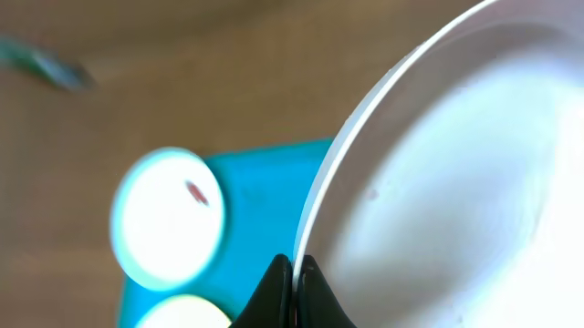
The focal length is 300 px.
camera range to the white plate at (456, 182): 10.9 cm
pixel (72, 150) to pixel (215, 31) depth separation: 8.3 cm
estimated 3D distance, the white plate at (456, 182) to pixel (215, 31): 51.7 cm
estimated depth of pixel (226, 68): 48.1 cm
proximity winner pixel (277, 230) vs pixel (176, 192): pixel (277, 230)
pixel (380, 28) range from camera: 38.1 cm
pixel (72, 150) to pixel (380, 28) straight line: 62.8 cm
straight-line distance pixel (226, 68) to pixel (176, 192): 21.3 cm
